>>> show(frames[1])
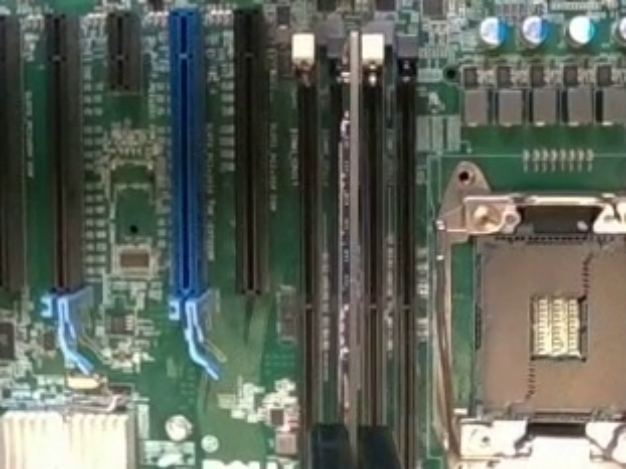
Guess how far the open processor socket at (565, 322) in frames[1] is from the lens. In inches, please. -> 10.0 inches.
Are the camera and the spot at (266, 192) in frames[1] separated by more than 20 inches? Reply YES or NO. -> NO.
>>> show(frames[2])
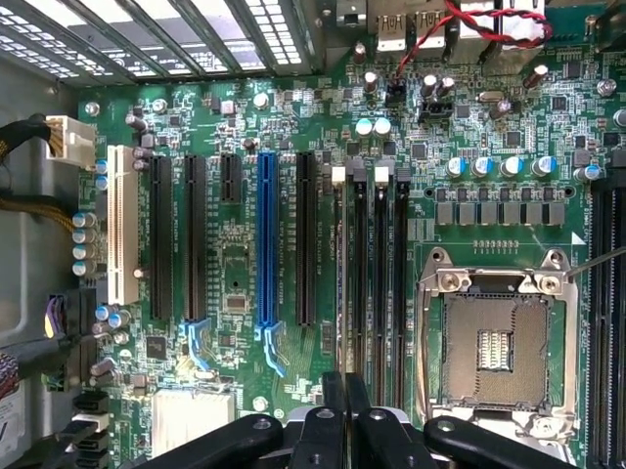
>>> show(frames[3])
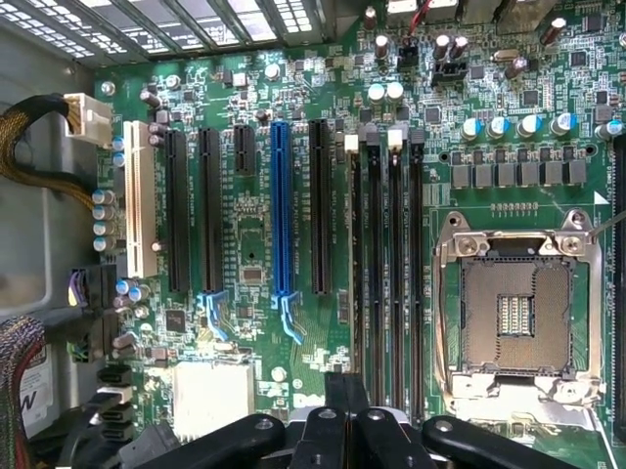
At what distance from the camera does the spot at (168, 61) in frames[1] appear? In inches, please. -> 9.9 inches.
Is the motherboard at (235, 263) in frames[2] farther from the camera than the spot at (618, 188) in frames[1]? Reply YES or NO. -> NO.
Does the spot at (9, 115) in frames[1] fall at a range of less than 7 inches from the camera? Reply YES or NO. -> NO.
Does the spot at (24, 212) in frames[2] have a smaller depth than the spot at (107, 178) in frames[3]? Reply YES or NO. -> YES.
